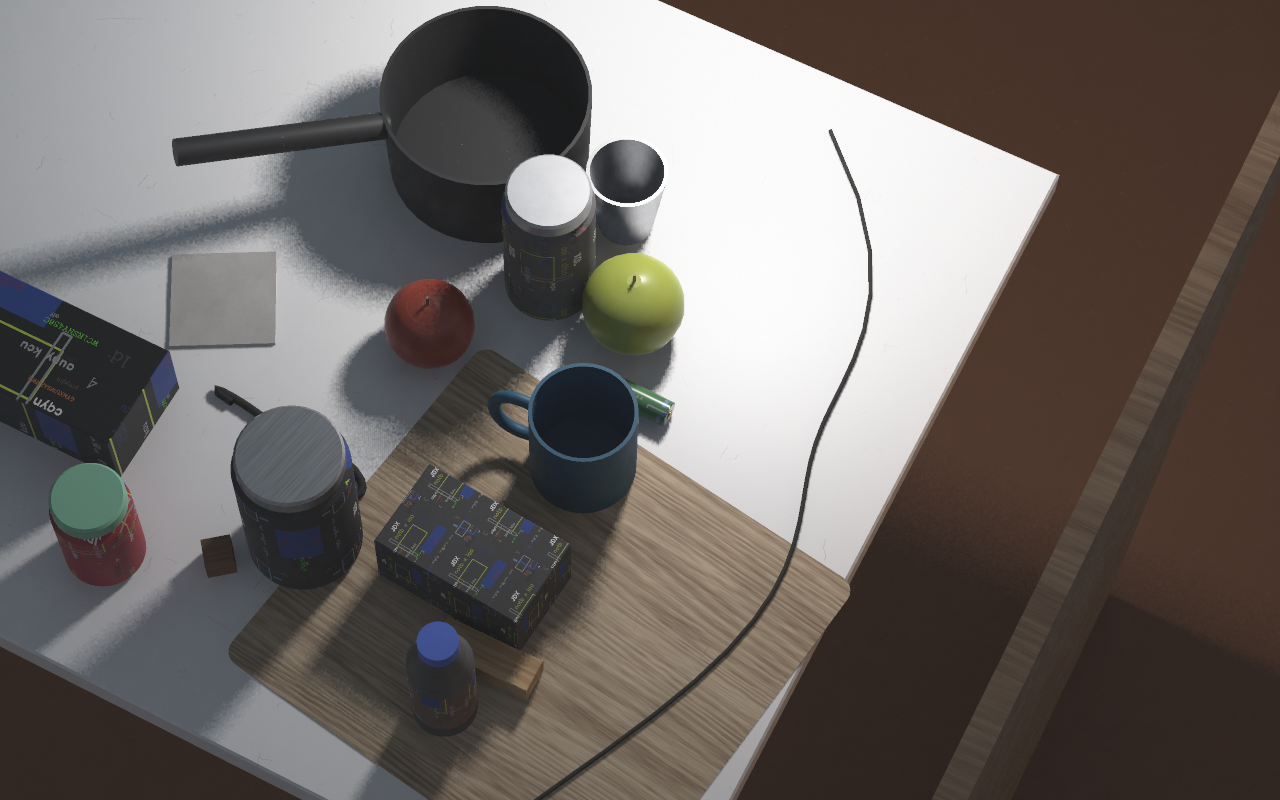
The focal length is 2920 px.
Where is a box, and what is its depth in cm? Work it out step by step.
Pixel: (473, 558)
Endpoints: (394, 513), (552, 603)
Size in the image = sqrt((552 - 394)^2 + (603 - 513)^2) = 182 px
True size ≈ 13.7 cm
Depth = focal length * true size / size in the image = 2920 * 13.7 / 182 = 219.8 cm
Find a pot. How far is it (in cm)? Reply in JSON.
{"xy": [451, 116], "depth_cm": 242.6}
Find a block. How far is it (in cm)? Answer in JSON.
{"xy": [218, 556], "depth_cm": 222.1}
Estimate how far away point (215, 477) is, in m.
2.276
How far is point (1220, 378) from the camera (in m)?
3.150
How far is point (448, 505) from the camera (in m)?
2.199
